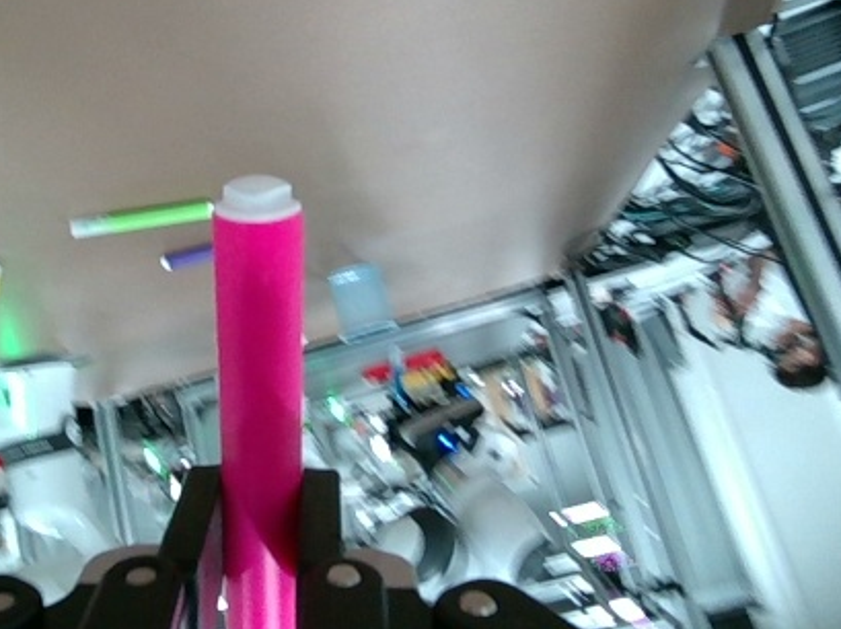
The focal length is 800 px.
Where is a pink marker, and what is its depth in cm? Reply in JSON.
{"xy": [256, 214], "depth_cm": 12.5}
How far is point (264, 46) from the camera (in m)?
0.502
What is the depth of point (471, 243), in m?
1.220
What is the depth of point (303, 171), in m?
0.732
